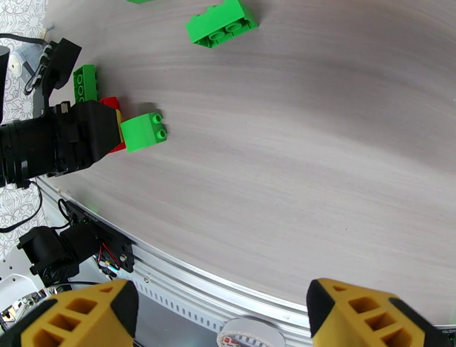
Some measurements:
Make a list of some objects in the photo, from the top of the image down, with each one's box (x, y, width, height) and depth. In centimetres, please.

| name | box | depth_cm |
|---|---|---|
| green toy brick | [186, 0, 73, 49] | 14.6 |
| green toy brick | [73, 64, 25, 38] | 24.3 |
| white tape roll | [217, 318, 68, 29] | 24.3 |

